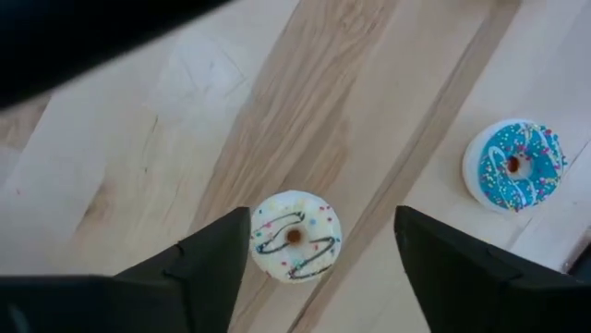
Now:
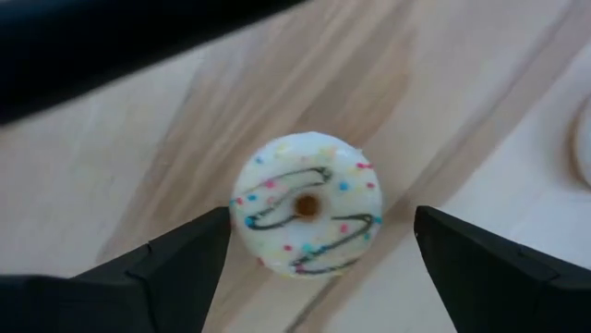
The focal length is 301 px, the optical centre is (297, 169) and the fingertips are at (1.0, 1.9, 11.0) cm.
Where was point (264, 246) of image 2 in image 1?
[269, 264]
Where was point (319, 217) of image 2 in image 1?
[301, 242]
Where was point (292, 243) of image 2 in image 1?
[286, 260]
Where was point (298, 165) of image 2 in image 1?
[284, 212]
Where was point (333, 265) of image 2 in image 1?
[313, 272]
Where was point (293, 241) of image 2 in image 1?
[287, 259]
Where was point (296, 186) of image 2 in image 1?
[284, 225]
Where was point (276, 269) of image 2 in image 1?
[279, 278]
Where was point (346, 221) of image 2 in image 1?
[318, 243]
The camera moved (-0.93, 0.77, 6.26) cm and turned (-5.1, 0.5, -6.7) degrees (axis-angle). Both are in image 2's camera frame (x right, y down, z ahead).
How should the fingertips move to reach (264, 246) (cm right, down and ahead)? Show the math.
Match in image 1: (269, 264)
Lens distortion: small
With the camera's turn undone = (269, 264) rotated by (5.1, -0.5, 6.7) degrees = (258, 231)
Disparity in y = 231 - 246 = -15 px
Pixels from centre = 231 - 169 = 62 px
Depth = (focal length × move down - pixels from centre × move ahead) / disparity = (301 × 0.77 - 62 × 6.26) / (-15) = (231.77 - 388.12) / (-15) = -156.35 / (-15) = 10.4 cm
Right of the camera = (x - centre x) × depth / focal length = (264 - 297) × 10.4 / 301 = -1.1 cm
Down from the camera = (y - centre y) × depth / focal length = (246 - 169) × 10.4 / 301 = 2.7 cm
From the fingertips = (right, down, depth) - fingertips = (-1.1, 2.7, 10.4) - (1.0, 1.9, 11.0) = (-2.1, 0.8, -0.6) cm
Would closing now pinch that exact spot? maybe
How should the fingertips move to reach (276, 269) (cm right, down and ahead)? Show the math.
Match in image 1: (279, 278)
Lens distortion: small
With the camera's turn undone = (279, 278) rotated by (5.1, -0.5, 6.7) degrees = (266, 246)
Disparity in y = 246 - 269 = -23 px
Pixels from centre = 246 - 169 = 77 px
Depth = (focal length × move down - pixels from centre × move ahead) / disparity = (301 × 0.77 - 77 × 6.26) / (-23) = (231.77 - 482.02) / (-23) = -250.25 / (-23) = 10.9 cm
Right of the camera = (x - centre x) × depth / focal length = (276 - 297) × 10.9 / 301 = -0.8 cm
Down from the camera = (y - centre y) × depth / focal length = (269 - 169) × 10.9 / 301 = 3.6 cm
From the fingertips = (right, down, depth) - fingertips = (-0.8, 3.6, 10.9) - (1.0, 1.9, 11.0) = (-1.8, 1.7, -0.1) cm
Would closing now pinch that exact spot? maybe
